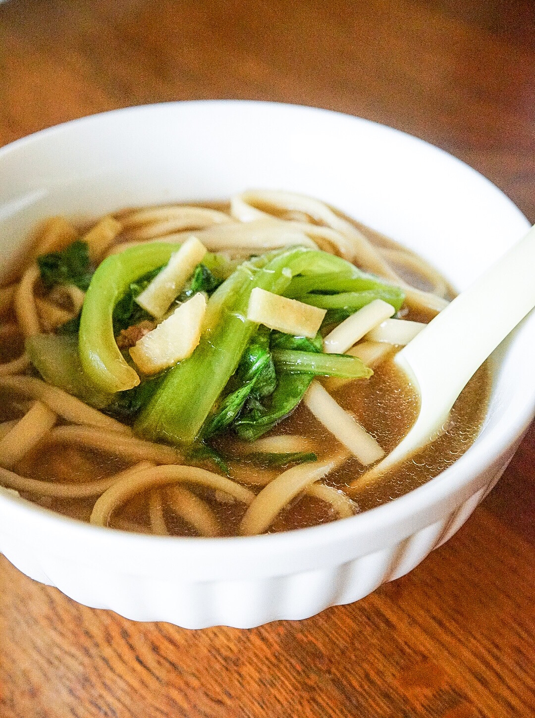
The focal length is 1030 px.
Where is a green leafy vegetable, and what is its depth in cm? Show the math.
Location: (216, 349)
Edges: (154, 438), (295, 247)
Apparent size = √((295 - 154)² + (438 - 247)²) = 237 px
Real size ≈ 6.1 cm
Depth = focal length × real size / apparent size = 1030 × 6.1 / 237 = 26.5 cm
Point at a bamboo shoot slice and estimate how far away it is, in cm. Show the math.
Location: (171, 337)
Edges: (140, 369), (205, 303)
Apparent size = √((205 - 140)² + (369 - 303)²) = 93 px
Real size ≈ 2.4 cm
Depth = focal length × real size / apparent size = 1030 × 2.4 / 93 = 26.6 cm
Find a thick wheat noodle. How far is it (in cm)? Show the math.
Location: (346, 231)
Edges: (253, 190), (445, 304)
Apparent size = √((445 - 253)² + (304 - 190)²) = 223 px
Real size ≈ 6.9 cm
Depth = focal length × real size / apparent size = 1030 × 6.9 / 223 = 31.9 cm
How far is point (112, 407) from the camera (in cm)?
26.7
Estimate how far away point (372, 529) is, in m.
0.204
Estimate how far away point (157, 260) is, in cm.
29.5
